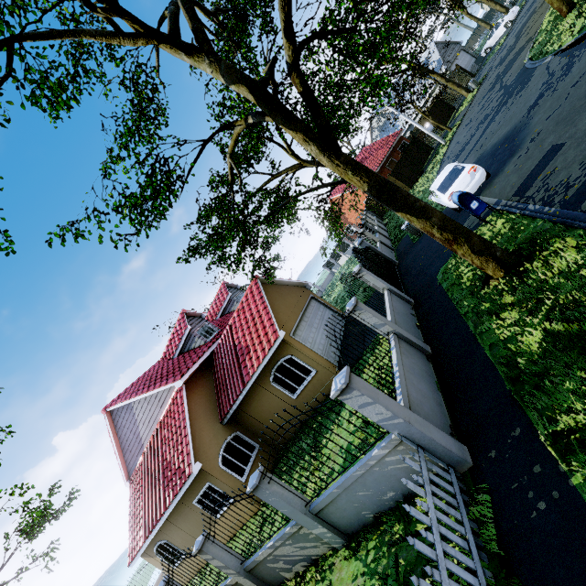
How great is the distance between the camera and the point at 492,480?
4.23m

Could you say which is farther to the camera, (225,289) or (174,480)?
(225,289)

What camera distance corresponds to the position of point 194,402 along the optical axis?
1502cm

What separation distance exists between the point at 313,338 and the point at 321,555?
845cm

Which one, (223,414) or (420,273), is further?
(223,414)

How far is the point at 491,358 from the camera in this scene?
5664 mm

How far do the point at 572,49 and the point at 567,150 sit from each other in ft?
26.2

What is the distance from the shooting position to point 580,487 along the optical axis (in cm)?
327

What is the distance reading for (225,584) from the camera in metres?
8.08

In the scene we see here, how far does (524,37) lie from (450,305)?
2716 cm

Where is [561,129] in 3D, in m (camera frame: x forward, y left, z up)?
(8.62, -7.91, 4.81)

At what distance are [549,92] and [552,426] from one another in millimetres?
13407

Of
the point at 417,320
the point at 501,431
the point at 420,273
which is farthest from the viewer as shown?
the point at 420,273

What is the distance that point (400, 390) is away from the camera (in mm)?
5648

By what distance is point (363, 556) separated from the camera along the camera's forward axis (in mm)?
5520

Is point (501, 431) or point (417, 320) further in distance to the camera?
point (417, 320)

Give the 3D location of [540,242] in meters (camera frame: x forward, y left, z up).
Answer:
(6.20, -5.24, 1.07)

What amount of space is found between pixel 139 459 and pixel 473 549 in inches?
801

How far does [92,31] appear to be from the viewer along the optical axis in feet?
24.0

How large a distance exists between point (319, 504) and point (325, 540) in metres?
0.93

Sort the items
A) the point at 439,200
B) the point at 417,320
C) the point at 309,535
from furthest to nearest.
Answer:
the point at 439,200 > the point at 417,320 > the point at 309,535

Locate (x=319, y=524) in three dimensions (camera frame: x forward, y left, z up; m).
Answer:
(6.07, -0.54, -4.79)

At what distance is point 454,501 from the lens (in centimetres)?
420
